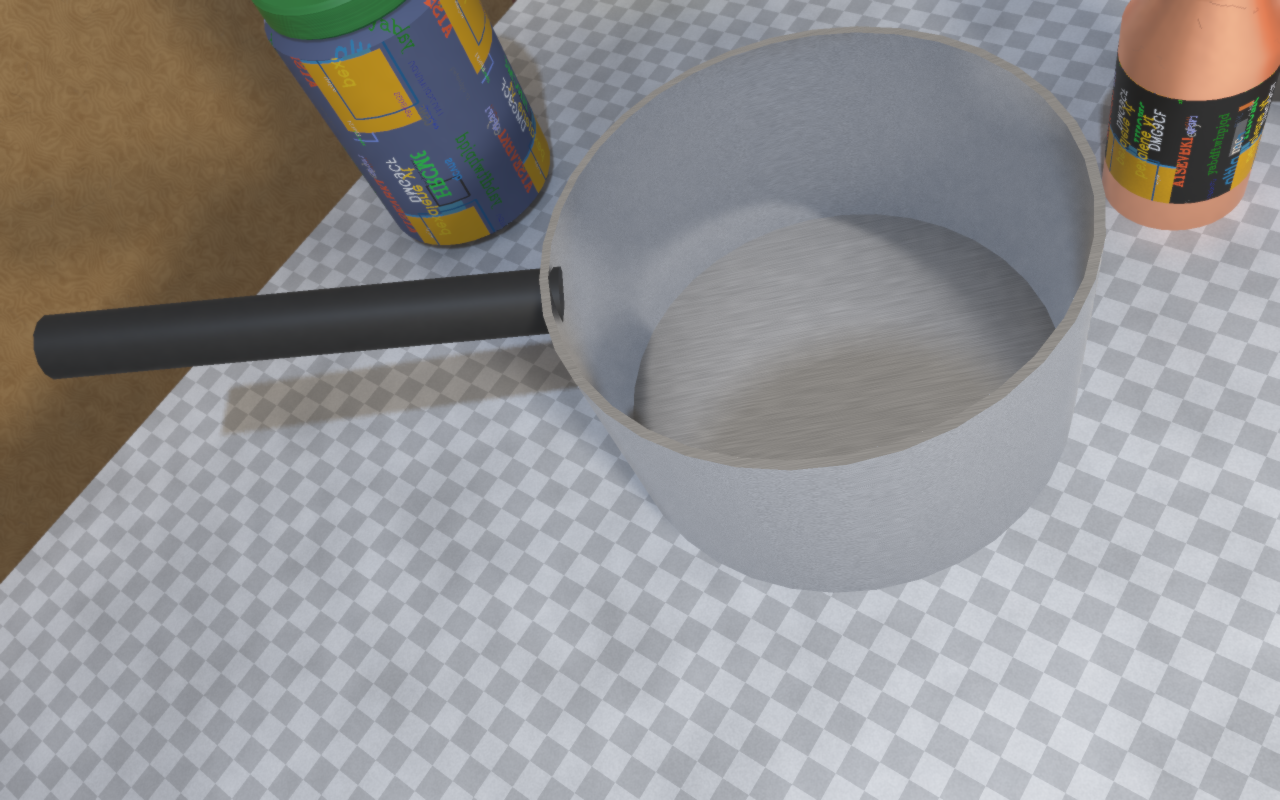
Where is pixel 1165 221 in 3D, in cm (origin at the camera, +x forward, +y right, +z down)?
(39.8, 19.4, -6.6)

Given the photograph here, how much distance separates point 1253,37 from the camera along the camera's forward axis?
332 millimetres

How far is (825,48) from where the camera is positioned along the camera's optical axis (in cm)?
37.2

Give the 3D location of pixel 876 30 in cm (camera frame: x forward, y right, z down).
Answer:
(36.1, 7.9, -12.4)

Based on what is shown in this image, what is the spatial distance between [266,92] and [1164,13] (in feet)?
2.075

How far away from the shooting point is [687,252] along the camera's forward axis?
433mm

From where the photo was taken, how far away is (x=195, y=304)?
1.155ft

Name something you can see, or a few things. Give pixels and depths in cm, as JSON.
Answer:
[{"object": "pot", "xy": [769, 303], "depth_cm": 42.8}]

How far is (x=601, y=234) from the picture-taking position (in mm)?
385

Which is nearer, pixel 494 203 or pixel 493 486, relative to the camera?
pixel 493 486

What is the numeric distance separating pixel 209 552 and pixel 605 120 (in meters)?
0.264

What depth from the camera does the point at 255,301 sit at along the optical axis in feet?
1.147

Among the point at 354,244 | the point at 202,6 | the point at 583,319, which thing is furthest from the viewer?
the point at 202,6

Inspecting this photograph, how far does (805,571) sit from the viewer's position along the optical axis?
351mm

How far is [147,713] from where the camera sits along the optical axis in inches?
16.23

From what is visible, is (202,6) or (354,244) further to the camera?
(202,6)

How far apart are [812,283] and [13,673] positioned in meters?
0.361

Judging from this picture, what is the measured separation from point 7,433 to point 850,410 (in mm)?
600
